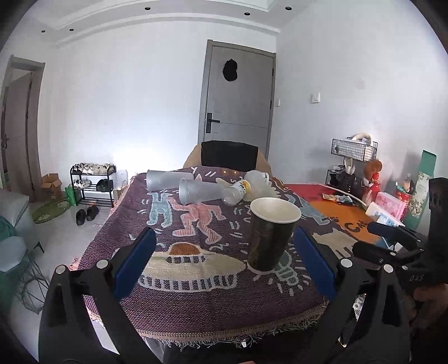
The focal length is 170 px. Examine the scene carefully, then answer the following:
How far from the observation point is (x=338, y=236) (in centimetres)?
39.5

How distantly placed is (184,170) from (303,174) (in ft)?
3.633

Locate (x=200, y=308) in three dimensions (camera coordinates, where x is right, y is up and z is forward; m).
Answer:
(-0.037, -0.199, 0.209)

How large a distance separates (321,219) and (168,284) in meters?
0.492

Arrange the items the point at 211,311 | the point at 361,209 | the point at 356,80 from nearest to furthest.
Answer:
1. the point at 211,311
2. the point at 361,209
3. the point at 356,80

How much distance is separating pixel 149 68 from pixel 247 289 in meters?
2.179

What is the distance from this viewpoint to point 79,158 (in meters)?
1.674

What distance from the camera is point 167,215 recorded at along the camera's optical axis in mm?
468

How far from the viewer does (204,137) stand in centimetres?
193.9

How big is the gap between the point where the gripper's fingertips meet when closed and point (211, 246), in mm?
252

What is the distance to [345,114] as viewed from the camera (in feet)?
2.960

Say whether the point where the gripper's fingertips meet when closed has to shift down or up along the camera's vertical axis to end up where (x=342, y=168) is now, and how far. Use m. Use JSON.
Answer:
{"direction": "up", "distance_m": 0.099}

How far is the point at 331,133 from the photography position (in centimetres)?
106.2

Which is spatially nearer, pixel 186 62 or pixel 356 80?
pixel 356 80

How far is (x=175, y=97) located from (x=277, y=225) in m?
1.915

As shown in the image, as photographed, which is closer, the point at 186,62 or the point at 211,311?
the point at 211,311

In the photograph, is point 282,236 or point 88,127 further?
point 88,127

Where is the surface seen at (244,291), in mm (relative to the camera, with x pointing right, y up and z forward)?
(35, -191, 249)

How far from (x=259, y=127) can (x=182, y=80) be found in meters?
1.080

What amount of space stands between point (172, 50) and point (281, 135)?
1.642 m

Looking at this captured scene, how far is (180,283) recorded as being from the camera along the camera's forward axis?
0.252 metres

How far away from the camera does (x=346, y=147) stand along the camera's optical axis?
30.19 inches

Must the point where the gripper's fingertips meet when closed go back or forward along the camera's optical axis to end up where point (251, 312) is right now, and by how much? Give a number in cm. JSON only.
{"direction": "forward", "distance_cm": 7.7}

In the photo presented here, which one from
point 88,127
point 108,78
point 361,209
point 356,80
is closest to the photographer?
point 361,209

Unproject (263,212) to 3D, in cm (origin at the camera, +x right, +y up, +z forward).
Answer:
(6.9, -5.7, 28.8)

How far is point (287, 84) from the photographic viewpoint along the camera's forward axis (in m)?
1.581

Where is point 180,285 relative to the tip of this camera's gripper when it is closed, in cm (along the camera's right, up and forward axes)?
(-7.6, -14.7, 11.8)
